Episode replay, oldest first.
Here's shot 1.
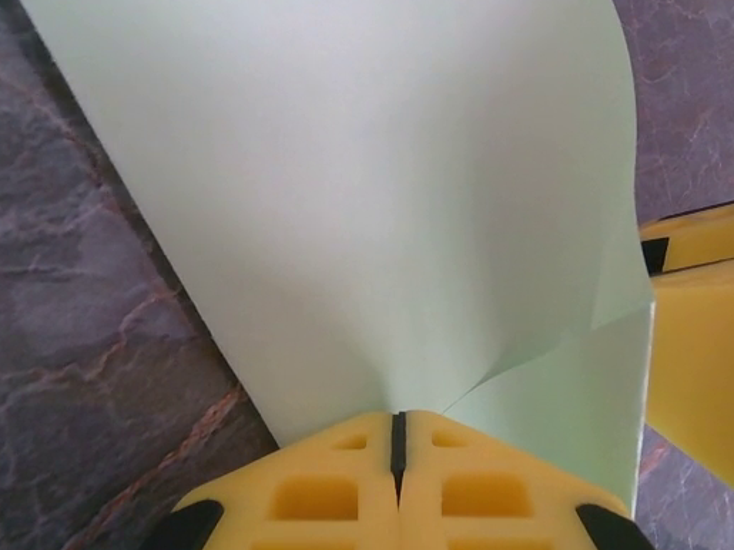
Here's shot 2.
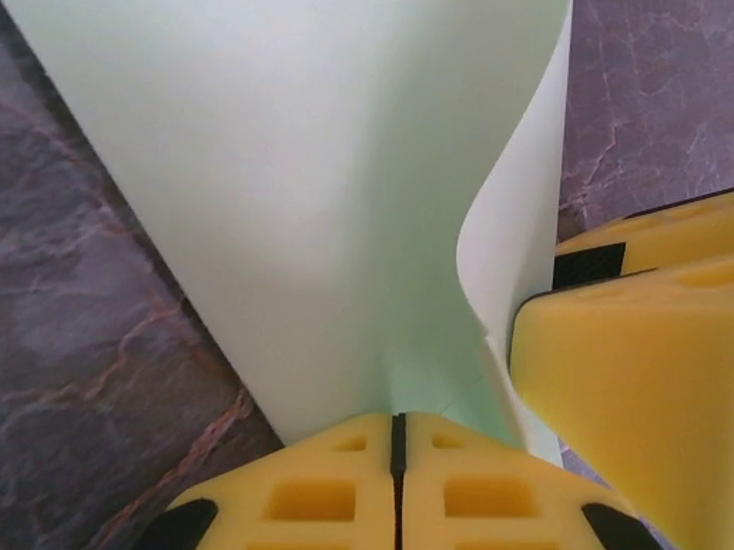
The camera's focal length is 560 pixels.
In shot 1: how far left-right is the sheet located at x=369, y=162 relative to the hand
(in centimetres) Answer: 0.5 to the left
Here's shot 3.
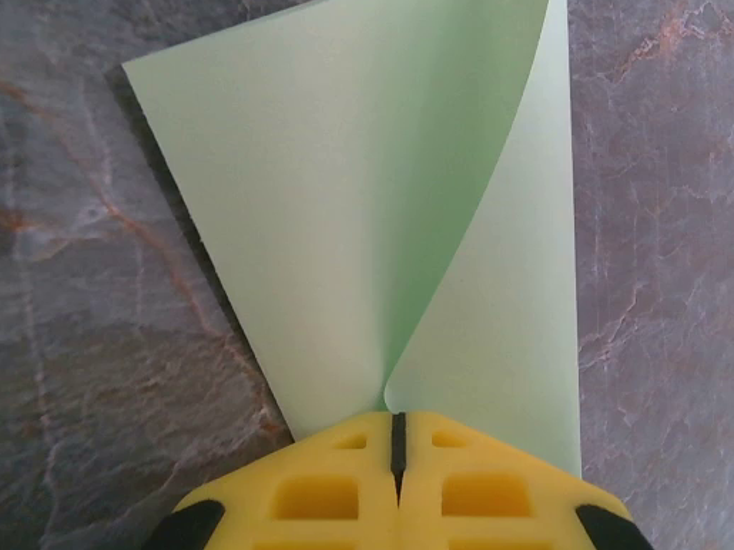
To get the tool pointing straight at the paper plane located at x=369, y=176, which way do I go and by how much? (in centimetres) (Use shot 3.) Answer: 0.5 to the left / 4.2 up
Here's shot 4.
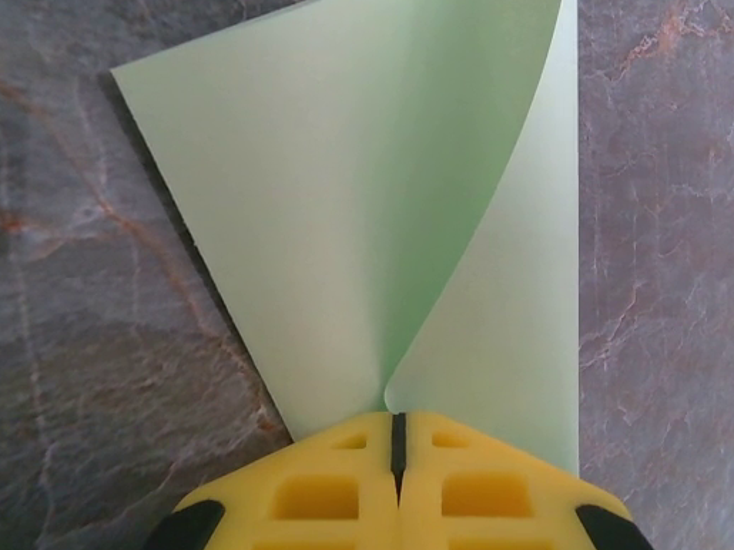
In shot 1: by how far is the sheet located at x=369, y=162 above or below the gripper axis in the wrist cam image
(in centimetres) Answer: 4.4 up
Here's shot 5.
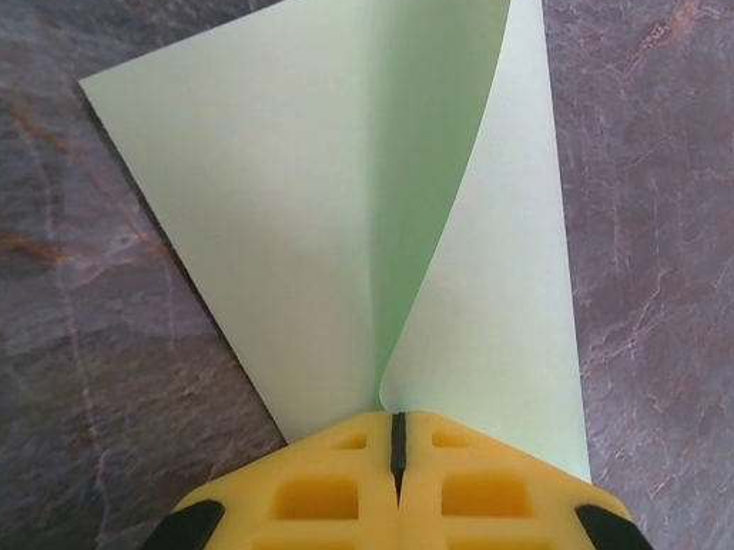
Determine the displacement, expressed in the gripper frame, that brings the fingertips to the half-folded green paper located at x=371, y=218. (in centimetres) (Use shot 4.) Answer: 0.4 to the left / 3.6 up / 1.1 forward
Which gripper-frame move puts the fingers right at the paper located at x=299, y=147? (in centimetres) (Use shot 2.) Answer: 1.5 to the left / 4.8 up / 1.0 forward
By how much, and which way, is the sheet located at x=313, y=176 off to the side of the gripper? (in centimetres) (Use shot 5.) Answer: 1.3 to the left
